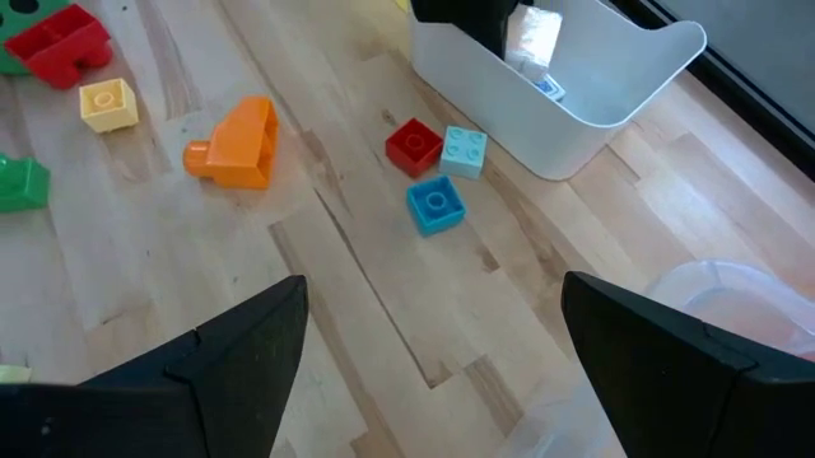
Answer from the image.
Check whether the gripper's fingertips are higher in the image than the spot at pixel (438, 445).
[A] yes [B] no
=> [A]
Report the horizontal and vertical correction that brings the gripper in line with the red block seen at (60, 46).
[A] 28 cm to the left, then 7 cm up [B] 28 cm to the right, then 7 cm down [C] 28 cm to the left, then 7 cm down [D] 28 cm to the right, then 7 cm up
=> [A]
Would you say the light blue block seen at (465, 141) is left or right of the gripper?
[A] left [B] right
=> [B]
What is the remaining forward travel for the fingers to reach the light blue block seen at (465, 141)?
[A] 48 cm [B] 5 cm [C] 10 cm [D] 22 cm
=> [D]
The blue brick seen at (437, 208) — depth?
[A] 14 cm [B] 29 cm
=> [B]
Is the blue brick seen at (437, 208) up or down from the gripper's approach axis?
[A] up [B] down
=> [B]
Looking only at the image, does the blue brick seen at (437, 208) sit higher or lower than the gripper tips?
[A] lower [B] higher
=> [B]
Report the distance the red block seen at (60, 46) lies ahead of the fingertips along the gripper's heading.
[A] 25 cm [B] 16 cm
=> [A]
